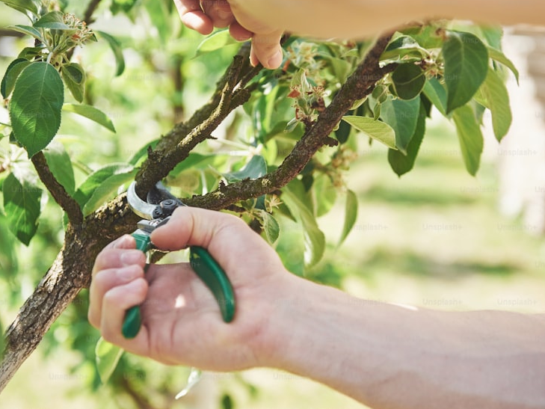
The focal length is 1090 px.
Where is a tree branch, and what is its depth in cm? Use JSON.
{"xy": [309, 137], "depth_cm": 96.9}
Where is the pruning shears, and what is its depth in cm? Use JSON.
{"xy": [196, 253], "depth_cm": 95.6}
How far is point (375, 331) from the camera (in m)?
0.970
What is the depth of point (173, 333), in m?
0.922
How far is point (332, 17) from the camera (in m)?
0.762
